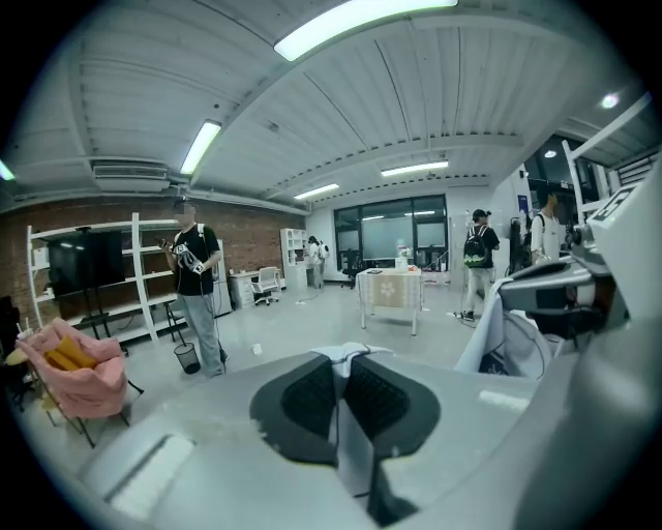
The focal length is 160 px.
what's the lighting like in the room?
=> bright overhead strip lights
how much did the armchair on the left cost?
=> i can't tell the armchair's price from a photo.
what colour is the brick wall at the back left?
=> the brick wall is brown.
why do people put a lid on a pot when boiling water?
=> a lid keeps the heat in so the water boils faster.
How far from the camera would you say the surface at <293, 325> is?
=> About 7.4 feet.
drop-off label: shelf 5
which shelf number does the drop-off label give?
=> the label says shelf 5.
